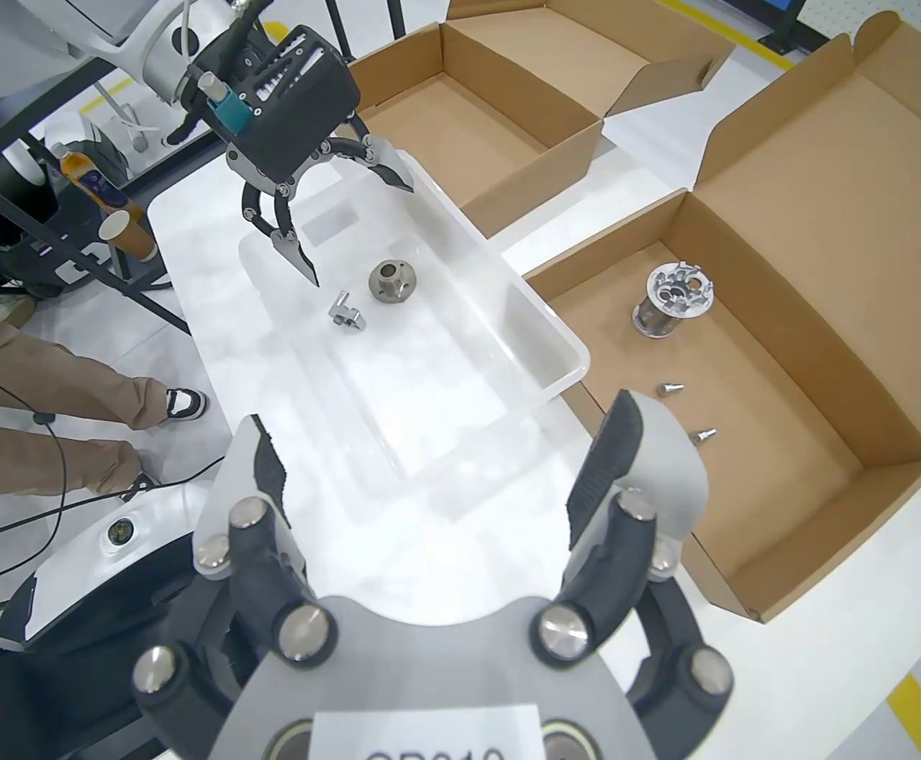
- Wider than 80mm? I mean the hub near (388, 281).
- No
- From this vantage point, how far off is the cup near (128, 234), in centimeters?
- 69.6cm
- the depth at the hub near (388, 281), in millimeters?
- 387mm
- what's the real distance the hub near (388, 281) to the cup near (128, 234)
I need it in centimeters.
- 72.2cm
